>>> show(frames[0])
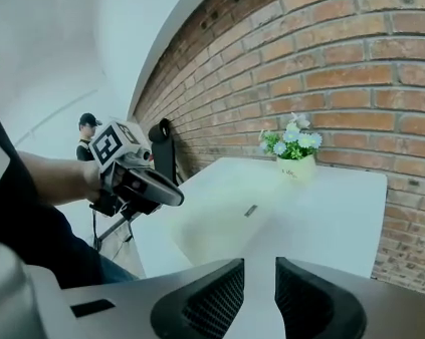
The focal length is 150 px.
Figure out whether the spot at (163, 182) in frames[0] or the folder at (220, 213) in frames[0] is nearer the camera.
The spot at (163, 182) in frames[0]
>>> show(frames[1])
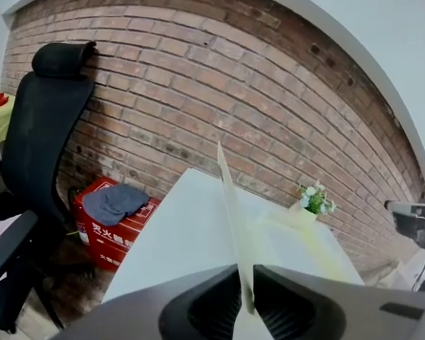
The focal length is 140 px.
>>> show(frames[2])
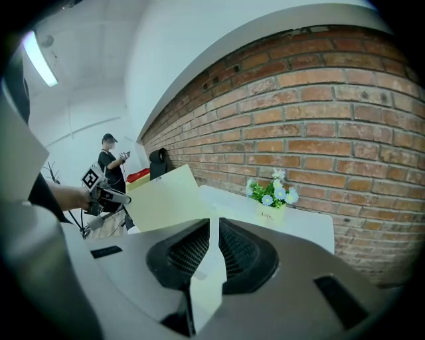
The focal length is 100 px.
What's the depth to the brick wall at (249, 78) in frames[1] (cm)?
47.0 cm
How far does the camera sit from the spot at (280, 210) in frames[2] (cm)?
32.0 cm
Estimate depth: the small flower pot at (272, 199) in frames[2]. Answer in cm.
29.9 cm
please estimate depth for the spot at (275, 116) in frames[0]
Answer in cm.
50.4 cm
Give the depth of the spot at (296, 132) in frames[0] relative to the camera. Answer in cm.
33.5 cm
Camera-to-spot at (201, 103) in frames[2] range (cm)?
51.8 cm
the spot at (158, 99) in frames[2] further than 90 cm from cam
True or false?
False
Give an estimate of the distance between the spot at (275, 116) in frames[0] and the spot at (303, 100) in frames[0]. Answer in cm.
12.3 cm
